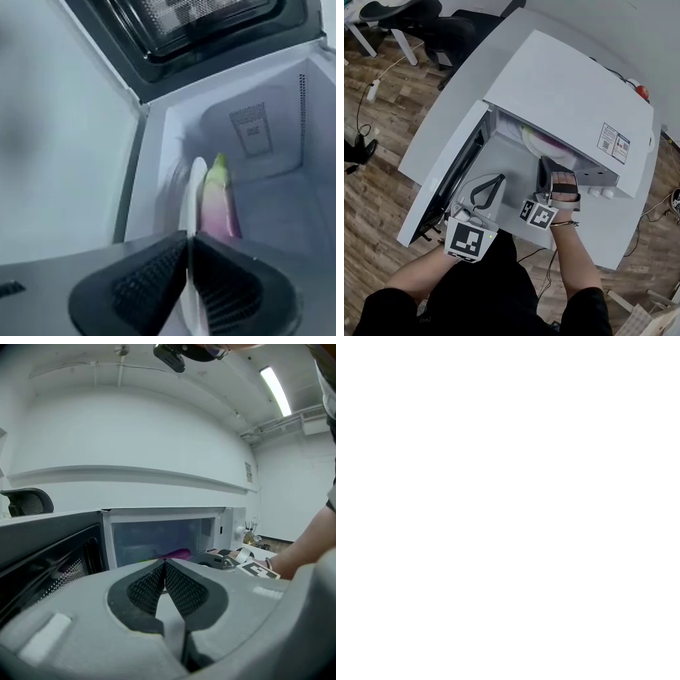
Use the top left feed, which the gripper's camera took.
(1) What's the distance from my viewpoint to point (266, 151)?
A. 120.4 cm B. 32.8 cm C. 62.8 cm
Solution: B. 32.8 cm
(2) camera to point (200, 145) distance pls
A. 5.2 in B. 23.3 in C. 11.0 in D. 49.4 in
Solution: C. 11.0 in
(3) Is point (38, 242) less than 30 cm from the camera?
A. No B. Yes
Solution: B. Yes
